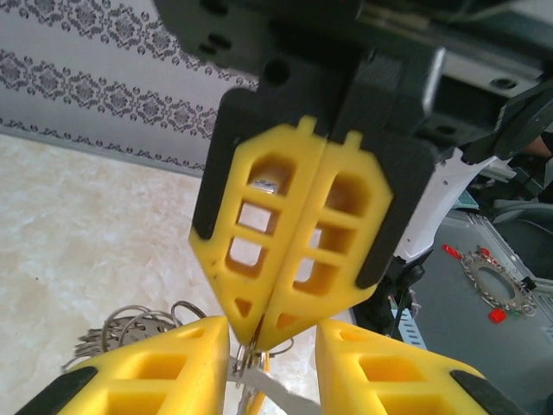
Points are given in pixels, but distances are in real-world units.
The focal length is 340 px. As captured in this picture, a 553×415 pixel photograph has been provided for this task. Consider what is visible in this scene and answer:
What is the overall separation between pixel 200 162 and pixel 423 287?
530 millimetres

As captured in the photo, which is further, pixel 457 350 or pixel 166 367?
pixel 457 350

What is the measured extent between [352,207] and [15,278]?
466 millimetres

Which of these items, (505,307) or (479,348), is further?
(505,307)

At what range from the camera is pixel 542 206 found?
1.08 m

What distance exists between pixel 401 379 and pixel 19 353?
0.42 metres

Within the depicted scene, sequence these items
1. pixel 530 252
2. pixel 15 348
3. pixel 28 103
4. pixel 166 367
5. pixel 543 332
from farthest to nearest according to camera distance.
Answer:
1. pixel 530 252
2. pixel 543 332
3. pixel 28 103
4. pixel 15 348
5. pixel 166 367

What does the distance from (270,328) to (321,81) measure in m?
0.07

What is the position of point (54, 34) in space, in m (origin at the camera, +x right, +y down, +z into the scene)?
(-0.363, -0.295, 0.563)

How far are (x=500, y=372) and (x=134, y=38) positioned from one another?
2.767ft

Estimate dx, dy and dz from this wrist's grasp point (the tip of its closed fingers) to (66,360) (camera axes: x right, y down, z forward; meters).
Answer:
(-0.221, 0.127, 0.267)

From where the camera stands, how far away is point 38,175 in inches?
21.06

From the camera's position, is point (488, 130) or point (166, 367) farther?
point (488, 130)

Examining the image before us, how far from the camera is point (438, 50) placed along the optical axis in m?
0.08

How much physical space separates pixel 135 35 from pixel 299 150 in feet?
2.04

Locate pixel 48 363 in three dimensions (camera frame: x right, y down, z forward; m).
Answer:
(-0.234, 0.161, 0.354)

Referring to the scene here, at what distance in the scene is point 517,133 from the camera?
10.79 inches

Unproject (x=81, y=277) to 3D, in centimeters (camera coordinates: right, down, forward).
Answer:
(-24.4, 8.6, 43.6)

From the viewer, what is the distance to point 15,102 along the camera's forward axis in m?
0.63

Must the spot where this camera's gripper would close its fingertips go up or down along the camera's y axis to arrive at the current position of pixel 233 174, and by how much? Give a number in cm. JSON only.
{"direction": "up", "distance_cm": 4.3}

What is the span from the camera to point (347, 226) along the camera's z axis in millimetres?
84

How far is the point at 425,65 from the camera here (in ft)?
0.25

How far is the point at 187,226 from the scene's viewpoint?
1.853 ft

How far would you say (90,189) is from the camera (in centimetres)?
55.1

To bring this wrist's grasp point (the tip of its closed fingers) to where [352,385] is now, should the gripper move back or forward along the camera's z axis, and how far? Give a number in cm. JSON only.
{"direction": "back", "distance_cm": 3.3}

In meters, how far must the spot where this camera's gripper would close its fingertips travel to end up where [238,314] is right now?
0.01

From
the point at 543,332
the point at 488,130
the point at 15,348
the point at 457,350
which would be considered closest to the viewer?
the point at 488,130
